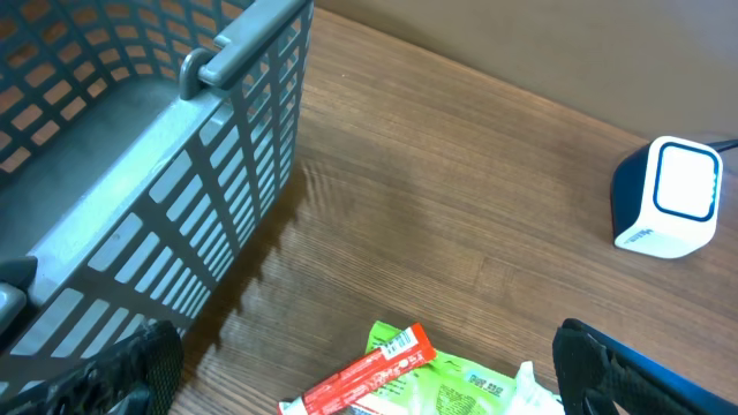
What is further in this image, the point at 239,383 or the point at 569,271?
the point at 569,271

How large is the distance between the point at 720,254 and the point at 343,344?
0.497 m

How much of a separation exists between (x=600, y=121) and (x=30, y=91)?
2.287 feet

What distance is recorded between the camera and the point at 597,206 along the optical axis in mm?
485

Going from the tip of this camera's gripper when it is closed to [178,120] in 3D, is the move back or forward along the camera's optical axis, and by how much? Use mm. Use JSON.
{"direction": "forward", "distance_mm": 64}

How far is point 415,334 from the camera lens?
0.344 m

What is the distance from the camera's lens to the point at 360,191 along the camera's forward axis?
44.8 cm

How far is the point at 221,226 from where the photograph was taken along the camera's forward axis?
270 millimetres

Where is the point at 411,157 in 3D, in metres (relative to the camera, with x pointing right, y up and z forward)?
(0.052, 0.065, 0.479)

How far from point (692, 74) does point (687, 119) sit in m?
0.074

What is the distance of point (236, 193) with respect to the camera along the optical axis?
26.7 centimetres

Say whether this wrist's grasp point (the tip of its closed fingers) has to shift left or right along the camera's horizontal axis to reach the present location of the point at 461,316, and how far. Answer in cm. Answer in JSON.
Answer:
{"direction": "right", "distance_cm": 9.9}

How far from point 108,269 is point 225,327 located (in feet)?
0.726

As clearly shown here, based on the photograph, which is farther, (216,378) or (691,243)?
(691,243)

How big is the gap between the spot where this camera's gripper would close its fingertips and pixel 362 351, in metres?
0.297

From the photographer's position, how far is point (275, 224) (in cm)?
41.7

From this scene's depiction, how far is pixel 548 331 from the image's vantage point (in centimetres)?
40.6

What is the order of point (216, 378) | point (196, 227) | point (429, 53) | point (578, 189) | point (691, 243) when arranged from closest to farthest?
point (196, 227), point (216, 378), point (691, 243), point (578, 189), point (429, 53)

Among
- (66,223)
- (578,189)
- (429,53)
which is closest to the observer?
(66,223)

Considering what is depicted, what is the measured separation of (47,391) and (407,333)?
1.010ft

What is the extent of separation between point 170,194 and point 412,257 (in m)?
0.287

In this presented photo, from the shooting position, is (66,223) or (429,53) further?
(429,53)

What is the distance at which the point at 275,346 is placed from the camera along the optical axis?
0.363 metres

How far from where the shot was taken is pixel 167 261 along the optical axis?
8.46 inches

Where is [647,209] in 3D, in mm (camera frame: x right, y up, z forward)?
(312, -1, 417)

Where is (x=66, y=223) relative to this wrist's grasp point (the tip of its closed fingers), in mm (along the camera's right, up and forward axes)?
(-108, 28, 37)

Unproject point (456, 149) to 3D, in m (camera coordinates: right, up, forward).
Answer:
(0.113, 0.078, 0.494)
